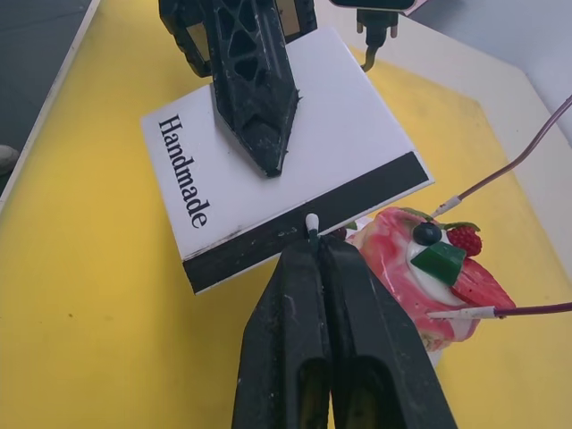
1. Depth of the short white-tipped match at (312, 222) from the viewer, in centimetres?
10.9
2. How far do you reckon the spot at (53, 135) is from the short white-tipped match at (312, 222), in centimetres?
20.5
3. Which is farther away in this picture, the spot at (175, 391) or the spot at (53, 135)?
spot at (53, 135)
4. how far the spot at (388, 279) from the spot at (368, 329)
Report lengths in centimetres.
12.9
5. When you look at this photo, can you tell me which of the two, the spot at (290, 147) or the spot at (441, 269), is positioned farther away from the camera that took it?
spot at (441, 269)
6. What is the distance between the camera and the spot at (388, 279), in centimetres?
18.5
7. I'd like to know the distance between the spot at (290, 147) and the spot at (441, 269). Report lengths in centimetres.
11.0
